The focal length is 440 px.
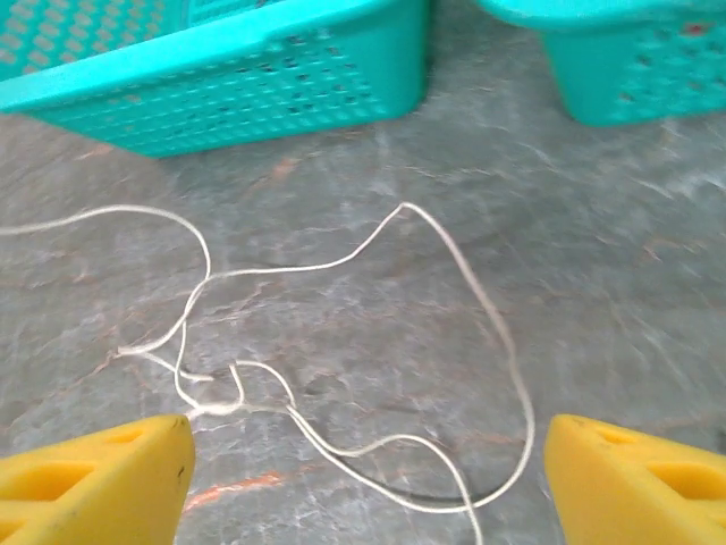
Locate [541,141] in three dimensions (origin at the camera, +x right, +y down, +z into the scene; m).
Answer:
(0.084, -0.061, 0.213)

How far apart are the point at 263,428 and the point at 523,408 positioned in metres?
0.12

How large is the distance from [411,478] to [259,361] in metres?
0.09

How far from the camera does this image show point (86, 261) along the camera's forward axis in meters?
0.29

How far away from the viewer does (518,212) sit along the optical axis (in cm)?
20.6

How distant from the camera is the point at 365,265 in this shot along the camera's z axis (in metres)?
0.22

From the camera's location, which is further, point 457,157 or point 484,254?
point 457,157

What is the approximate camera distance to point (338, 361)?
212mm

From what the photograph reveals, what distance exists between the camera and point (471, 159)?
0.729 feet

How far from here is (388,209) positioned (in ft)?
0.75

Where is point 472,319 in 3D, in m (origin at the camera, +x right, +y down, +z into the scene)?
(0.047, 0.023, 0.197)

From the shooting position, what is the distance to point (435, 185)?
0.23 metres

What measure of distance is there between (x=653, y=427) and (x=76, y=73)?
262mm

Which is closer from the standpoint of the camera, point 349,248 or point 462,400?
point 462,400

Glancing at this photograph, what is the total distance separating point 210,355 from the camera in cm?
23.8

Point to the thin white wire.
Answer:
(216, 397)

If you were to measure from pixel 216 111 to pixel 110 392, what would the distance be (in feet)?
0.55

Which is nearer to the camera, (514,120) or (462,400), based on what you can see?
(462,400)
